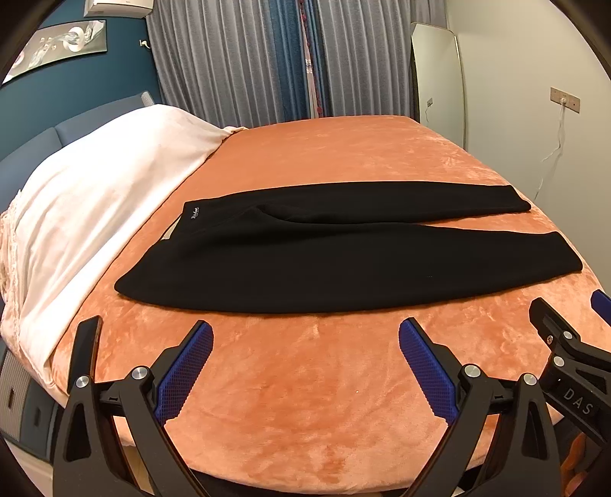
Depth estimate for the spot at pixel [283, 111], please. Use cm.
About 189.4 cm.

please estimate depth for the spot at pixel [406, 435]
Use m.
Around 0.175 m.

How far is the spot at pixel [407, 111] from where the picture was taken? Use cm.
174.7 cm, roughly.

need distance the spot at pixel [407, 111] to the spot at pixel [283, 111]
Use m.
About 1.147 m, straight-line.

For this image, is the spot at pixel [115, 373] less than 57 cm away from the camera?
yes

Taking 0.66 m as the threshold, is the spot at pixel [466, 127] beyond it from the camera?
yes

